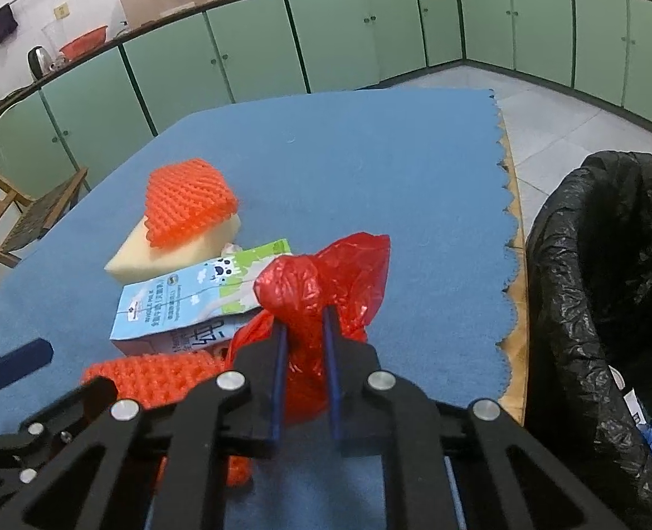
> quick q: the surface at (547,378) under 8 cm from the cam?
No.
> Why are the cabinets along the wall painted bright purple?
They aren't purple; the cabinets are pale green.
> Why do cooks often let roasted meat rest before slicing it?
Resting helps the meat hold on to more of its juices when it is cut.
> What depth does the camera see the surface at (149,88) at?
About 130.8 cm.
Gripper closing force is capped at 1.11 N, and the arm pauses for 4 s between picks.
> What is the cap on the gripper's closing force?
1.11 N
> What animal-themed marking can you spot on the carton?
The carton has a black-and-white cow printed on it.
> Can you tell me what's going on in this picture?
A dark gripper reaches over a table with a blue cover, where a red plastic bag, a printed carton and items in orange foam netting sit near a black-lined bin, with green cabinets behind.
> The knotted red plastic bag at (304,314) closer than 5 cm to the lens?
No.
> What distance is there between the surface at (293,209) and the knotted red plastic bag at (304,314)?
About 18.9 cm.
